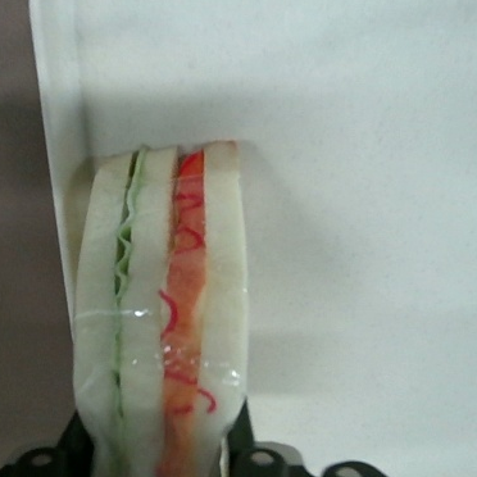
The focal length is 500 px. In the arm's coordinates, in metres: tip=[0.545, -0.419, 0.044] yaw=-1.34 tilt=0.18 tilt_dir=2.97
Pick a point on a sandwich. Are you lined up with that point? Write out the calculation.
Sandwich: pixel (163, 316)
Where the gripper would land: (167, 417)
Offset right in the picture: about 0.003 m
Offset up in the picture: about 0.045 m
Picture right, in the arm's axes = (cos(yaw), sin(yaw)) = (cos(-1.34), sin(-1.34)) = (0.229, -0.973)
Picture up, in the arm's axes = (-sin(yaw), cos(yaw)) = (0.973, 0.229)
Move = offset right * picture right + offset up * picture up = 0.003 * (0.229, -0.973) + 0.045 * (0.973, 0.229) = (0.044, 0.007) m
Target = tip + move = (0.545, -0.419) + (0.044, 0.007) = (0.589, -0.412) m
Length of the move = sqrt(0.044^2 + 0.007^2) = 0.045 m
Lined up (within 0.02 m)? 0.045 >= 0.02, so no
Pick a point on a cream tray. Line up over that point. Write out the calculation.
Cream tray: pixel (368, 136)
Where the gripper would land: (167, 417)
Offset right in the picture: about 0.066 m
Offset up in the picture: about 0.086 m
Picture right, in the arm's axes = (cos(yaw), sin(yaw)) = (cos(-1.34), sin(-1.34)) = (0.229, -0.973)
Picture up, in the arm's axes = (-sin(yaw), cos(yaw)) = (0.973, 0.229)
Move = offset right * picture right + offset up * picture up = 0.066 * (0.229, -0.973) + 0.086 * (0.973, 0.229) = (0.099, -0.045) m
Target = tip + move = (0.545, -0.419) + (0.099, -0.045) = (0.644, -0.464) m
Length of the move = sqrt(0.099^2 + (-0.045)^2) = 0.109 m
Already lined up (within 0.02 m)? 0.109 >= 0.02, so no
